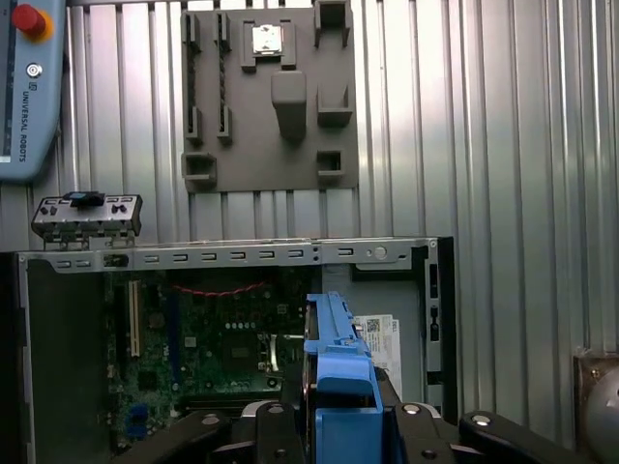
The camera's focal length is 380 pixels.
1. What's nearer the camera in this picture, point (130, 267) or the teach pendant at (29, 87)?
Point (130, 267)
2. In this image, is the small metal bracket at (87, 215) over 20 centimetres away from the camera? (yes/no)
Yes
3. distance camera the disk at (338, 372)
11.9 centimetres
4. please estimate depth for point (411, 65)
46.5 centimetres
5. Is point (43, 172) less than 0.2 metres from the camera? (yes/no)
No
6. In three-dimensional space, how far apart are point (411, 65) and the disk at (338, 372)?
44.3 centimetres
